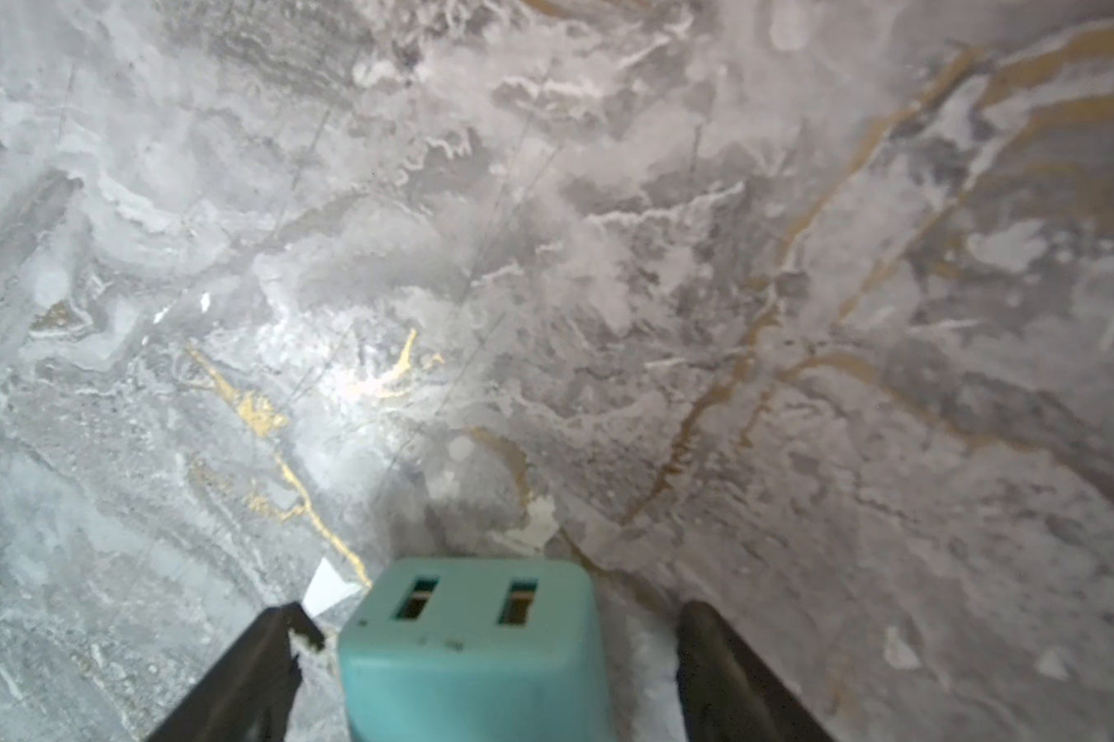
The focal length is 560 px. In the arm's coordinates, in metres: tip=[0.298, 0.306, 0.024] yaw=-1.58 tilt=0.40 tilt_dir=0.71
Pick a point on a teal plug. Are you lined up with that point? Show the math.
Teal plug: pixel (474, 692)
Spot straight below the gripper: (499, 642)
Offset right in the image ≈ 0.000 m
Offset up in the image ≈ 0.004 m
Image right, in the arm's axes = (cos(yaw), sin(yaw)) = (cos(-1.58), sin(-1.58)) = (-0.009, -1.000)
Image up, in the arm's axes = (-sin(yaw), cos(yaw)) = (1.000, -0.009)
Move = offset right × image right + offset up × image up = 0.000 × (-0.009, -1.000) + 0.004 × (1.000, -0.009) = (0.004, 0.000) m
New position = tip + move = (0.298, 0.306) + (0.004, 0.000) = (0.302, 0.306) m
Length of the move = √(0.004² + 0.000²) = 0.004 m
Lined up (within 0.02 m)? 0.004 < 0.02, so yes
